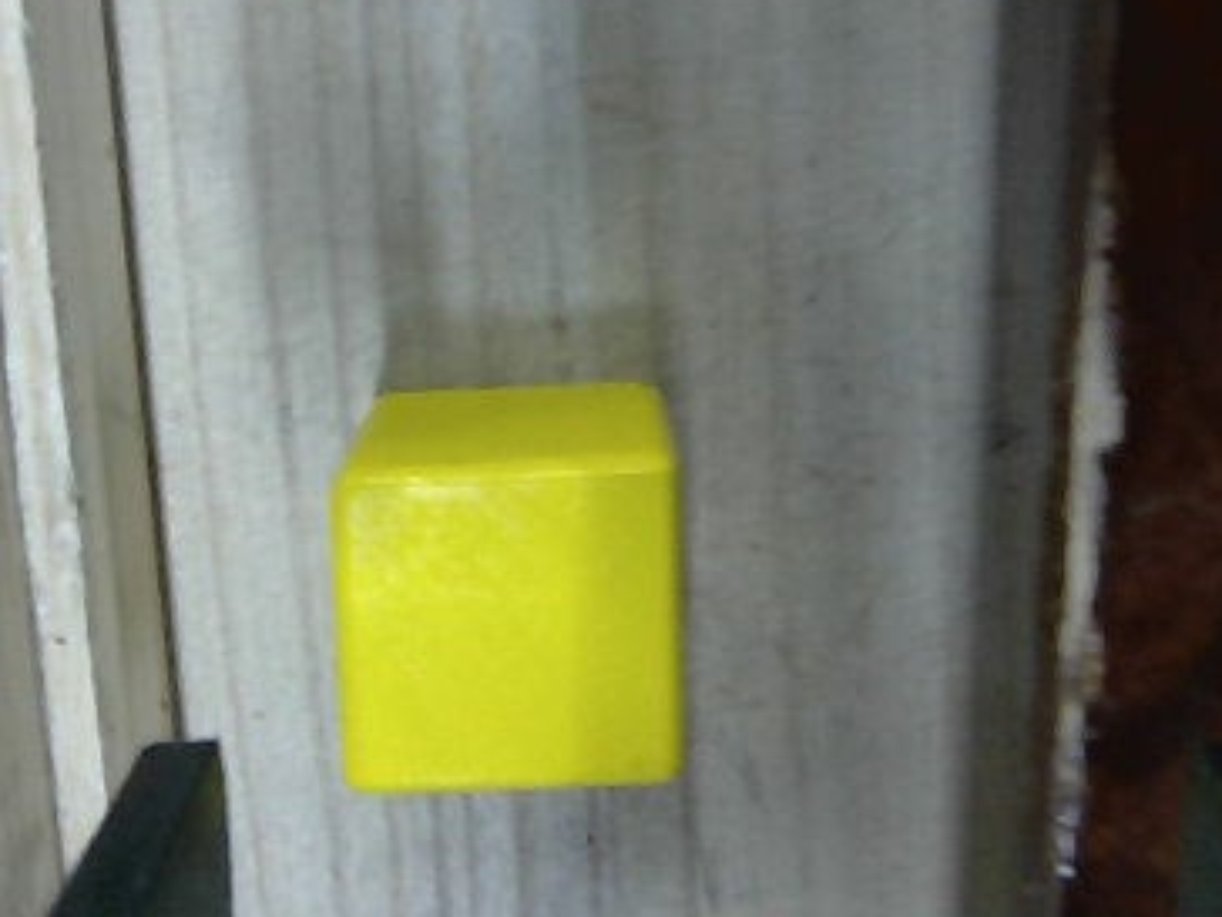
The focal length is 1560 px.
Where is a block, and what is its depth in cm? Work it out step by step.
Position in the image: (508, 552)
Edges: (336, 595), (678, 582)
Size in pixels = √((678 - 336)² + (595 - 582)²) = 342 px
Physical size ≈ 4.7 cm
Distance from the camera = focal length · physical size / size in pixels = 1560 · 4.7 / 342 = 21.4 cm
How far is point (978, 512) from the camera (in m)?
0.26
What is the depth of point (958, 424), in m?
0.26
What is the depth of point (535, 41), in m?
0.25
